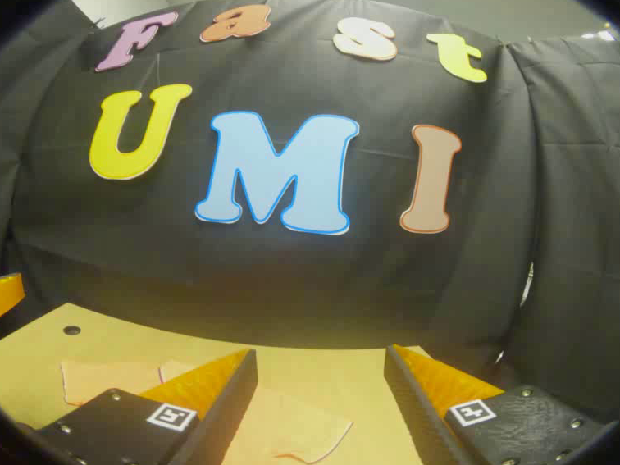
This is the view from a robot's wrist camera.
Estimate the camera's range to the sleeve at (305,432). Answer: 0.322 m.
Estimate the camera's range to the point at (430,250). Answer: 0.627 m.
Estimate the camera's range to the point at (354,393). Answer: 0.447 m.
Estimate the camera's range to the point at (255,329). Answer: 0.602 m.
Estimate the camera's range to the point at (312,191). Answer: 0.572 m.
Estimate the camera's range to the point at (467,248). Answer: 0.627 m.
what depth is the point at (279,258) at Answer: 0.584 m.
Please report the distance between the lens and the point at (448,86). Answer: 0.591 m.
